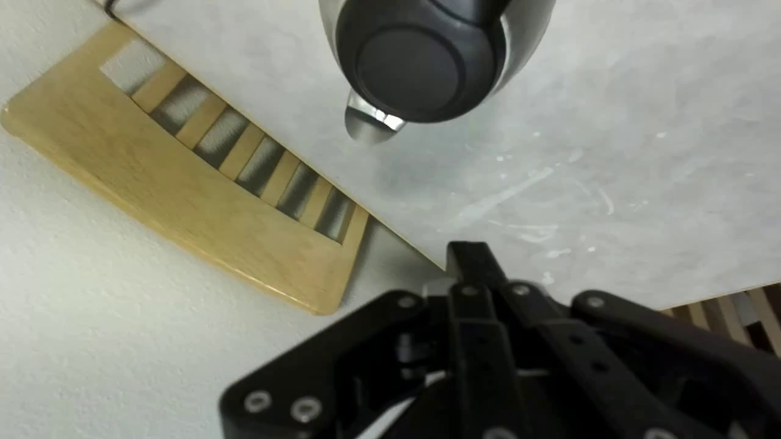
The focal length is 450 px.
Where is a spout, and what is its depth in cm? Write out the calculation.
Location: (370, 122)
Opposite edges: (345, 109), (391, 137)
Size in pixels = √((391 − 345)² + (137 − 109)²) = 54 px
Actual size ≈ 3.4 cm
Distance from the camera = focal length × actual size ÷ size in pixels = 450 × 3.4 ÷ 54 = 28.3 cm
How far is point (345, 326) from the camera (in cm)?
10.9
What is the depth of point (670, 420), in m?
0.072
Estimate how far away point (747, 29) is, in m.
0.389
